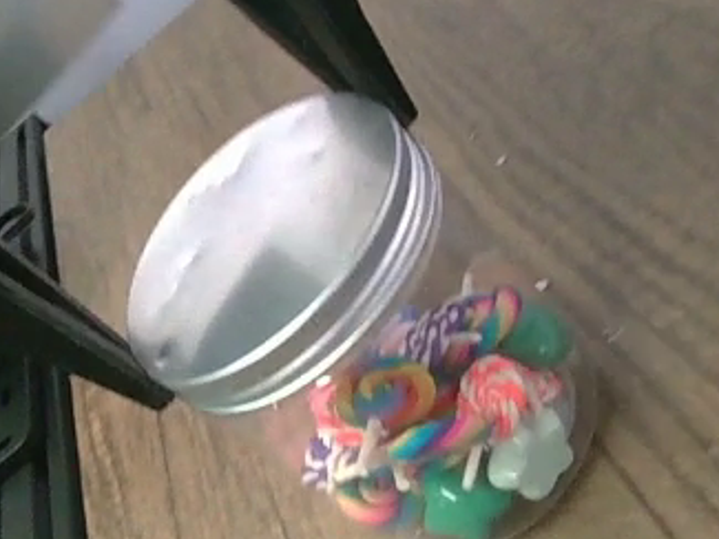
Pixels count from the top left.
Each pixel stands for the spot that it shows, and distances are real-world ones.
The spot at <78, 429> and the spot at <310, 222> sit about 9 in from each other.
The spot at <602, 164> and the spot at <206, 252> sit about 6 in from each other.
The spot at <257, 336> and the spot at <700, 127> sit about 7 in from each other.
The camera is separated from the spot at <206, 252> by 8 in.
From the camera's viewpoint, the closer of the spot at <310, 222> and the spot at <616, 495> is the spot at <310, 222>.
Of the pair the spot at <257, 336> and the spot at <78, 429>, the one farther out is the spot at <78, 429>.
